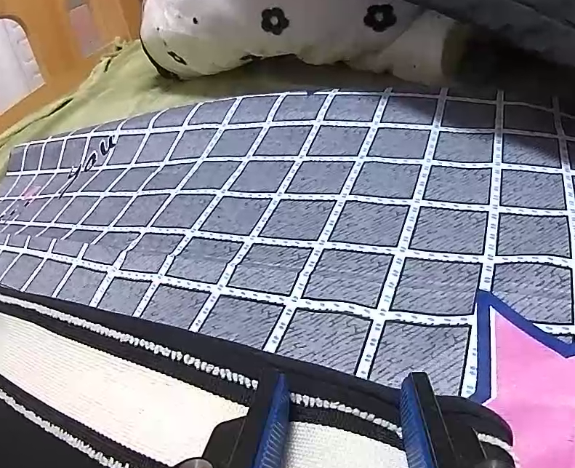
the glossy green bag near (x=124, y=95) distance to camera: no glossy green bag in view
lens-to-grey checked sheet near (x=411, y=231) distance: 223 millimetres
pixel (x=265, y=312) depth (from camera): 206 millimetres
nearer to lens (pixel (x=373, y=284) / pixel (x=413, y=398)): pixel (x=413, y=398)
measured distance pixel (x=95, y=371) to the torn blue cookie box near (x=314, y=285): torn blue cookie box not found
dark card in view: no
